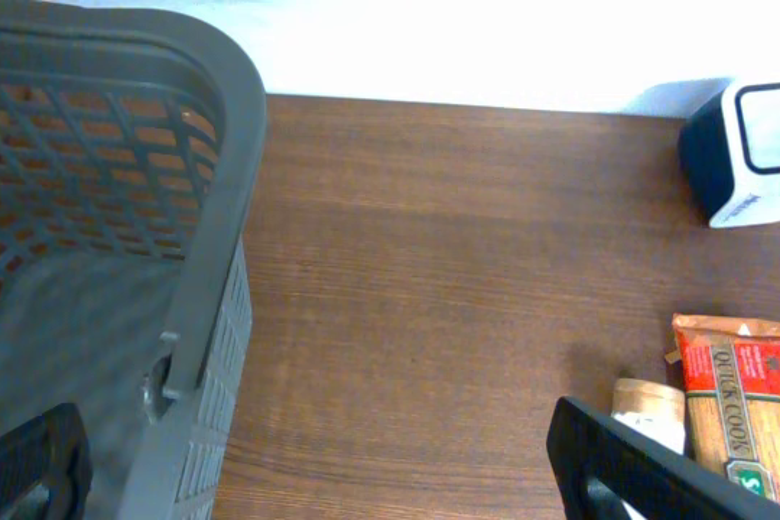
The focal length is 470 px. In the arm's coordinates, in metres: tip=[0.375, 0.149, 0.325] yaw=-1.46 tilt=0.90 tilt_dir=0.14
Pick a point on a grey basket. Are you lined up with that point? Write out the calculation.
Grey basket: pixel (54, 116)
Going straight down, the gripper lands at: (335, 469)
Gap right in the picture ≈ -0.163 m
Gap up in the picture ≈ 0.184 m
Picture right, in the arm's axes = (cos(yaw), sin(yaw)) = (cos(-1.46), sin(-1.46)) = (0.111, -0.994)
Picture up, in the arm's axes = (-sin(yaw), cos(yaw)) = (0.994, 0.111)
Move = gap right × picture right + gap up × picture up = -0.163 × (0.111, -0.994) + 0.184 × (0.994, 0.111) = (0.165, 0.182) m
Goal = tip + move = (0.375, 0.149) + (0.165, 0.182) = (0.540, 0.331) m
Distance to move = √(0.165² + 0.182²) = 0.246 m
Lined up (within 0.02 m)? 0.246 ≥ 0.02, so no
